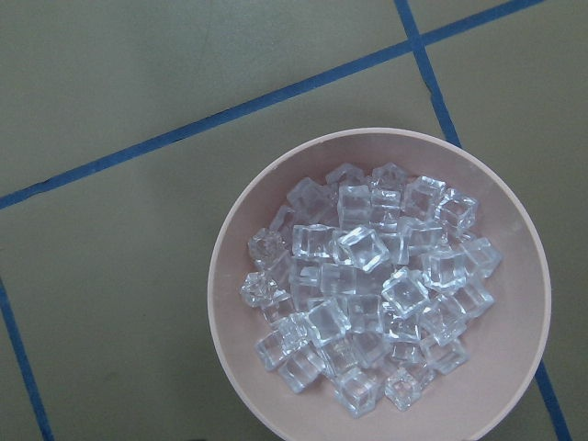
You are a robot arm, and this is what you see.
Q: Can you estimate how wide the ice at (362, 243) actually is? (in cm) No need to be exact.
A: ~2cm
